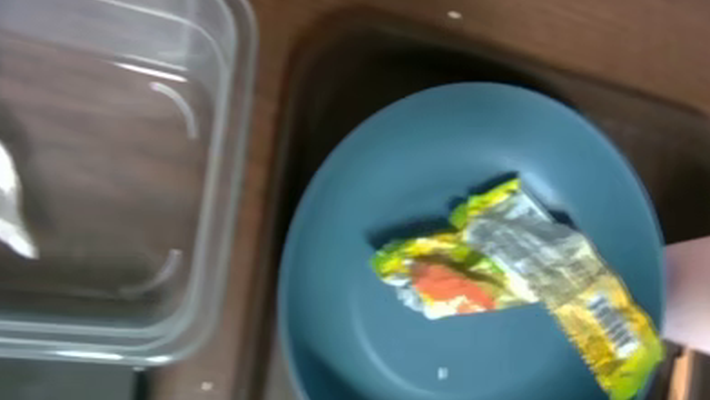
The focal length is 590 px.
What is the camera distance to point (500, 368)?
0.314m

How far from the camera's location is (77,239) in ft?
0.919

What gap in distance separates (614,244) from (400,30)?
165 millimetres

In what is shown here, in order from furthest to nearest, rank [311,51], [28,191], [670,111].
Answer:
1. [670,111]
2. [311,51]
3. [28,191]

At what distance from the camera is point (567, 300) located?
27.2 cm

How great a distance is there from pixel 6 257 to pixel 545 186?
26.8 centimetres

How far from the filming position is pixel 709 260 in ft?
0.930

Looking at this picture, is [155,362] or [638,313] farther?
[638,313]

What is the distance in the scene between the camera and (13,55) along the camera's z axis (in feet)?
0.927

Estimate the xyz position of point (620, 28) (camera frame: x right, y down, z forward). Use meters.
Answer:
(0.166, -0.108, 0.365)

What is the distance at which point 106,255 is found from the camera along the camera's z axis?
0.926 feet

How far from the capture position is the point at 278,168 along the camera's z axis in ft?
1.003

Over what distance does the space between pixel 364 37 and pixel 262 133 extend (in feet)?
0.250

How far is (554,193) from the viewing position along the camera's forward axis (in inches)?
12.74

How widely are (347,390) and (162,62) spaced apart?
0.181 meters

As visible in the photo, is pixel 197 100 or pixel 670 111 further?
pixel 670 111

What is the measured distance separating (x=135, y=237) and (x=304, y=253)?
3.18 inches

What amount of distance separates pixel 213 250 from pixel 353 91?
14.7 centimetres

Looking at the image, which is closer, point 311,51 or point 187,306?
point 187,306

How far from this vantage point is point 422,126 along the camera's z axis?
29.4 centimetres

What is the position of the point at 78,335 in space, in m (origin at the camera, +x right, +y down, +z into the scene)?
(-0.086, 0.043, 0.189)

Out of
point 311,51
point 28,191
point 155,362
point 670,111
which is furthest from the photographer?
point 670,111

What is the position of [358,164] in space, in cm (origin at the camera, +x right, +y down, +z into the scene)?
(0.2, -1.6, 28.3)
